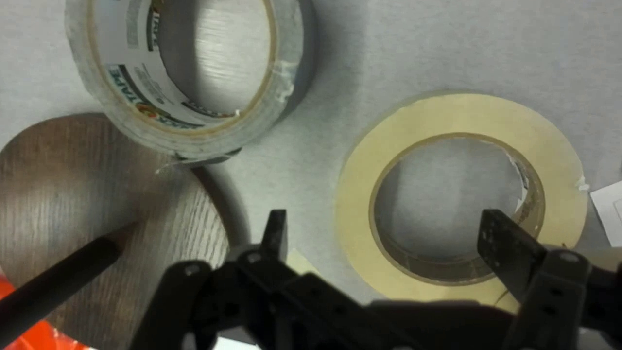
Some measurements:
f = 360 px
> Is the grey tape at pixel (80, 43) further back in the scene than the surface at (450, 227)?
no
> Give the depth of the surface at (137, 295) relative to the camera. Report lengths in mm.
236 millimetres
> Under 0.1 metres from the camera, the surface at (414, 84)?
no
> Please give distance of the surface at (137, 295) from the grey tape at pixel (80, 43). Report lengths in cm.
16.0 centimetres
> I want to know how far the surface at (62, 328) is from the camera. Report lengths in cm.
25.6 centimetres
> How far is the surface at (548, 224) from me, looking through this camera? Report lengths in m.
0.166 metres
